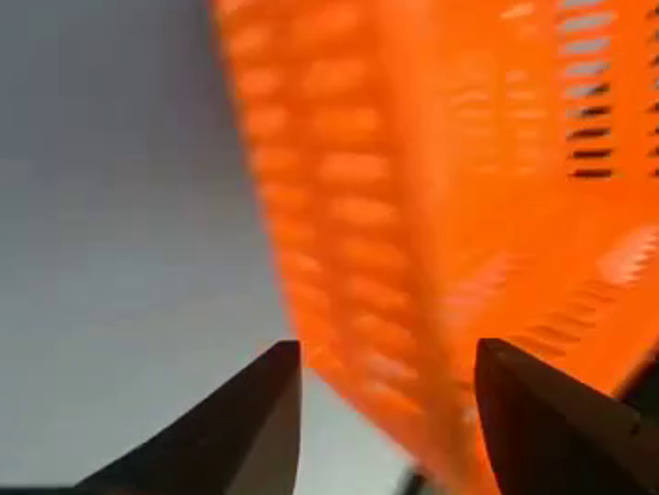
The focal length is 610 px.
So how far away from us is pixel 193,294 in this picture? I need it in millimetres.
155 millimetres
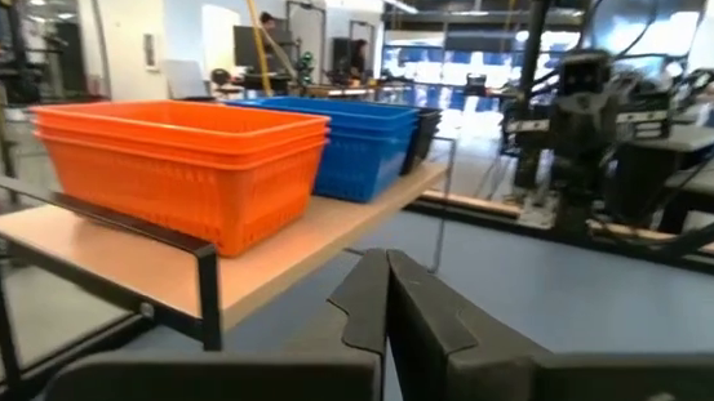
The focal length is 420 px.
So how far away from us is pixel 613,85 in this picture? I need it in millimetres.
537 millimetres
